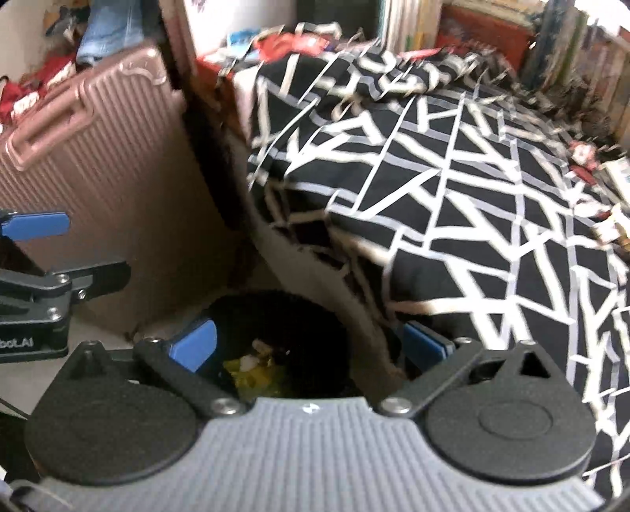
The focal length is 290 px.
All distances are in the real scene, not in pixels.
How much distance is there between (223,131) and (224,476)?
0.46 metres

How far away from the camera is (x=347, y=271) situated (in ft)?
0.96

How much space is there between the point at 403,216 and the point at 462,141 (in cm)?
16.0

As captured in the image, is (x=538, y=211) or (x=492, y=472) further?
(x=538, y=211)

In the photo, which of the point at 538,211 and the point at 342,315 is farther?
the point at 342,315

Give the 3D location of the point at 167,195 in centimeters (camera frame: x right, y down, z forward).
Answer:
(-31.1, -12.0, 57.5)

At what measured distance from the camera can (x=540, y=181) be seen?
26.2 cm

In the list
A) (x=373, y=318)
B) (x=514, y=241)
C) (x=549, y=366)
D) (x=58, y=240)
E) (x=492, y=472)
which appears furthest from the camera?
(x=58, y=240)

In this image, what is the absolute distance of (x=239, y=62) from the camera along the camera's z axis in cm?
35.9

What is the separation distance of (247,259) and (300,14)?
0.73 m

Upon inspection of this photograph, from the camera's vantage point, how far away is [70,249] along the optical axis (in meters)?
0.49

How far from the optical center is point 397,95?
350 mm

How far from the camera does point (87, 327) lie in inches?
33.62

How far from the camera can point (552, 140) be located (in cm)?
31.7

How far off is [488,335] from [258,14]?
2.067ft

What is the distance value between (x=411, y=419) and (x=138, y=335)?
102.3cm

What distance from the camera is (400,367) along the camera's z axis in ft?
0.85

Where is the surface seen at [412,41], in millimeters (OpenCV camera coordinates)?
(220, -453, 490)

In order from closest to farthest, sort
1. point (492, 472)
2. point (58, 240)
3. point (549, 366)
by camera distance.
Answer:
point (492, 472)
point (549, 366)
point (58, 240)

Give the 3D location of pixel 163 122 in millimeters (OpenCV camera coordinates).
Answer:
(-275, -239, 459)

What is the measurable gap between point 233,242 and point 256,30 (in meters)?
0.56

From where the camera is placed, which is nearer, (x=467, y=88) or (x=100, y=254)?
(x=467, y=88)

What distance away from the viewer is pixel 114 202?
502 millimetres
